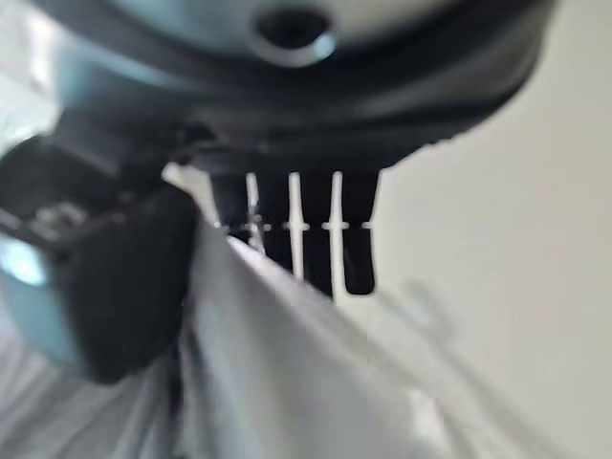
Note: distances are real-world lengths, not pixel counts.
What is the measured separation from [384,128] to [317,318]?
4.7 centimetres

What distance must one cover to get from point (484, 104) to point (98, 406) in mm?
114

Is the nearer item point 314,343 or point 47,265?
point 47,265

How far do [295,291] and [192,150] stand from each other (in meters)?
0.041

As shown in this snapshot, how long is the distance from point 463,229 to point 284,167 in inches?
20.55

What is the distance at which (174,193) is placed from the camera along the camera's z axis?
6.5 cm

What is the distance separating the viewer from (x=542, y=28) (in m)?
0.062

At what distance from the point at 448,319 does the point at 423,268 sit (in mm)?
100

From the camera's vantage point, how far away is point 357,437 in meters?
0.071

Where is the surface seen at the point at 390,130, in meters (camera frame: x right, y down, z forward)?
(0.020, -0.025, 0.065)

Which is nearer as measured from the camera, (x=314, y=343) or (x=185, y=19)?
(x=185, y=19)

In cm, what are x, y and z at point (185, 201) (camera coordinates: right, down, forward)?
(-2.8, -0.9, 6.8)

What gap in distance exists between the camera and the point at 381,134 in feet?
0.218

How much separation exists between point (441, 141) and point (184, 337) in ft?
0.273

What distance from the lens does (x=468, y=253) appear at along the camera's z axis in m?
0.515

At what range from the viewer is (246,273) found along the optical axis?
72 mm

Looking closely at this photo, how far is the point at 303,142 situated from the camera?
0.068 meters

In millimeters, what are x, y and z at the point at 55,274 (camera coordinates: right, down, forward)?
(-41, 6, 47)

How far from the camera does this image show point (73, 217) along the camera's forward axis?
1.94 inches

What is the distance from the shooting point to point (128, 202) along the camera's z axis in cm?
5.5

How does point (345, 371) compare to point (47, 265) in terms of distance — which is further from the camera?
point (345, 371)
